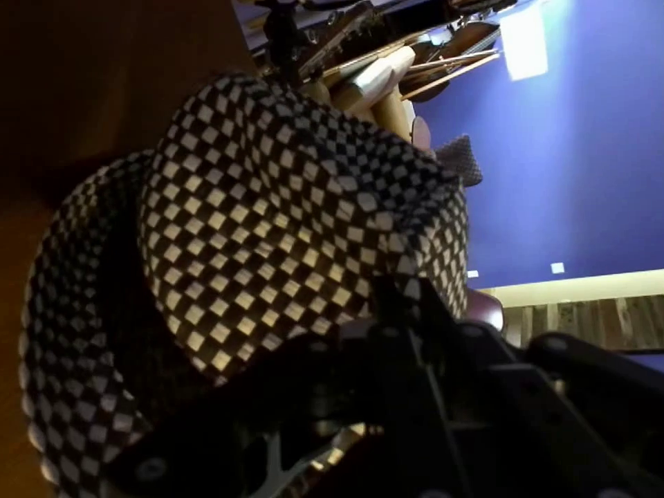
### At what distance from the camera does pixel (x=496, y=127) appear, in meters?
3.404 meters or so.

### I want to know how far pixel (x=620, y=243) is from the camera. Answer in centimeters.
331.6 centimeters.

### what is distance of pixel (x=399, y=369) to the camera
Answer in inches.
Roughly 4.1 inches.

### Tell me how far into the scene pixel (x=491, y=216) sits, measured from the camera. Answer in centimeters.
355.1 centimeters, roughly.

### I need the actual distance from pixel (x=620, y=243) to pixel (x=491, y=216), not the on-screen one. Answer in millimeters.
It comes to 800 millimeters.

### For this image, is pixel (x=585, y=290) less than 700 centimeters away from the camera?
yes

